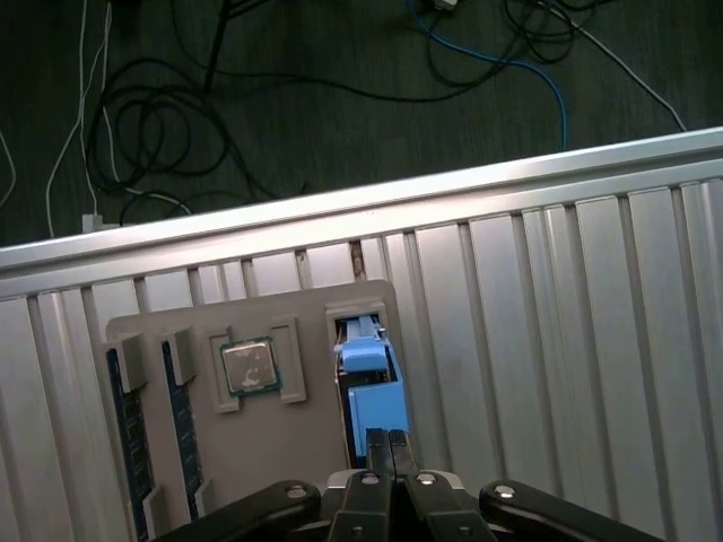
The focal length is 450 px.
Input: Of the disk at x=367, y=378 and the grey holder at x=271, y=442, which lies nearer to the camera?
Output: the disk
Input: What's the z-distance of the processor chip at x=249, y=365 from the camera? Say it as you would aloud.
Output: twelve inches
Input: Camera distance of pixel x=543, y=333? Say it as you would aloud.
Output: thirteen inches
Input: If you measured straight from the grey holder at x=271, y=442 to the disk at x=367, y=378 with a ruler, what would you get? Say it as you would aloud.
Output: seven inches
Input: Is pixel x=51, y=426 or is pixel x=416, y=111 the farther one from the camera?
Output: pixel x=416, y=111
